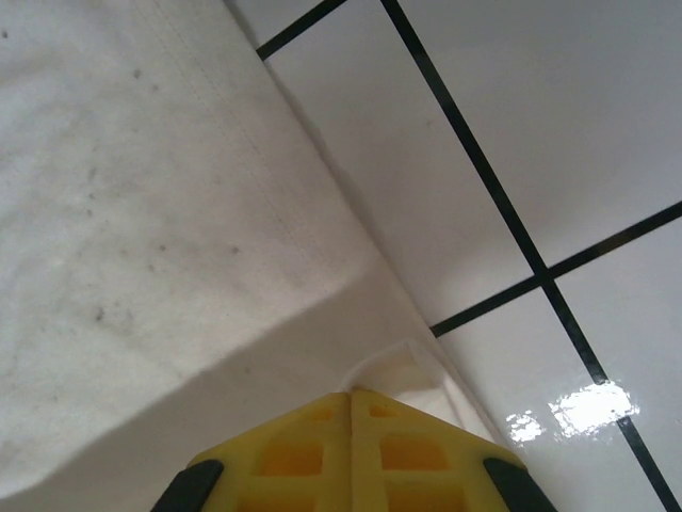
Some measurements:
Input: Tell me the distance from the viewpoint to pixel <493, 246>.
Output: roughly 124 millimetres
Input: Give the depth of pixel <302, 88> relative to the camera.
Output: roughly 127 millimetres
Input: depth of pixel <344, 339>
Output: roughly 136 millimetres
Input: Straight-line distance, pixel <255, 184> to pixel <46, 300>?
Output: roughly 92 millimetres
